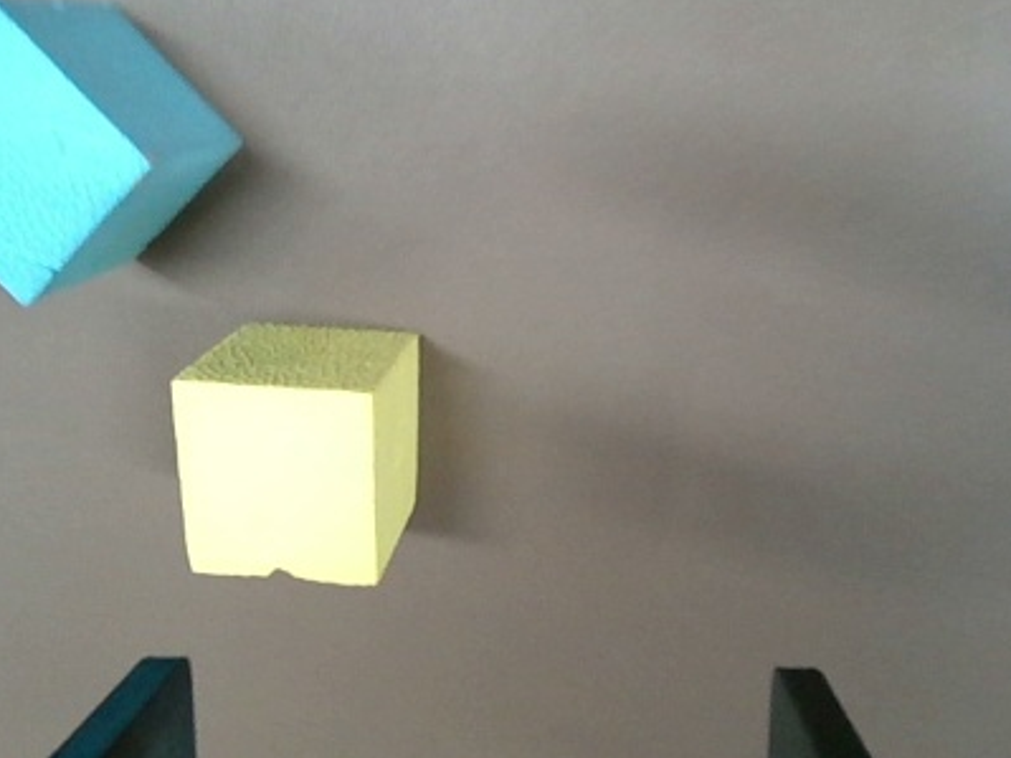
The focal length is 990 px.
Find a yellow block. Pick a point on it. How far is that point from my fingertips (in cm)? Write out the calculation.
Where the fingertips would meet: at (483, 717), depth ~ 16.4 cm
Yellow block: at (297, 417), depth ~ 27.9 cm
Forward = object depth - fingertip depth = 27.9 - 16.4 = 11.5 cm
Right of the fingertips ~ -6.0 cm
Down from the fingertips ~ -4.2 cm
Distance = sqrt(forward**2 + right**2 + down**2) = sqrt(11.5**2 + (-6.0)**2 + (-4.2)**2) = 13.6 cm
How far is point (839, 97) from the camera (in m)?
0.296
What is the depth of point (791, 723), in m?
0.137
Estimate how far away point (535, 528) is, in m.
0.348
